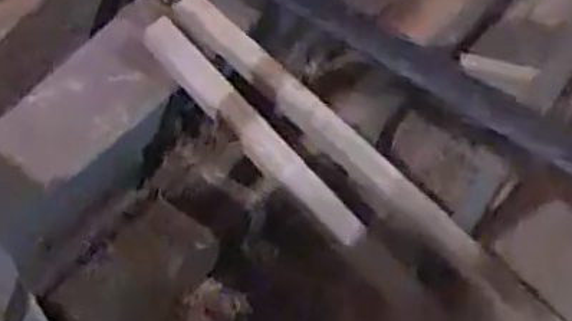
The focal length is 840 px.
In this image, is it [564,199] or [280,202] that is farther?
[564,199]

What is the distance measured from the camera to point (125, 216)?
54.37 inches

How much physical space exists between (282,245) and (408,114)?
0.389 meters

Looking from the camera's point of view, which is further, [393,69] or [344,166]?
[393,69]

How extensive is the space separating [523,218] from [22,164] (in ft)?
2.917

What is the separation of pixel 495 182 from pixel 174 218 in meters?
0.602

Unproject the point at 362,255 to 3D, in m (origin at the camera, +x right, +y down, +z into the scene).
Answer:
(0.124, 0.153, 1.372)

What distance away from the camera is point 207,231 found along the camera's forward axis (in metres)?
1.400

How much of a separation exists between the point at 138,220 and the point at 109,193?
0.215 feet

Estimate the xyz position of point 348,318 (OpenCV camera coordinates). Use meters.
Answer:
(0.101, 0.256, 1.375)

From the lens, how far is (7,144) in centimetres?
129.3

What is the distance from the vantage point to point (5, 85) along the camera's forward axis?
86.3 cm

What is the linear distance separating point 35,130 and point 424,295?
0.674 meters

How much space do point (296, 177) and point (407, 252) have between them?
0.721 feet

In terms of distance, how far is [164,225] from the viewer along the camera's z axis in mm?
1393

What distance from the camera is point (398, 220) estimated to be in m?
1.379

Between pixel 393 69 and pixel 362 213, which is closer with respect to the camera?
pixel 362 213

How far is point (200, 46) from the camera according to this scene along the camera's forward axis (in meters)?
1.360

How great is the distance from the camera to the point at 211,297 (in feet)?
4.575

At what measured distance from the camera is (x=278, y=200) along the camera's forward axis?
1385 mm

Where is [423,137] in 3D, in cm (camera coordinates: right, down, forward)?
(26.1, -4.4, 161.1)
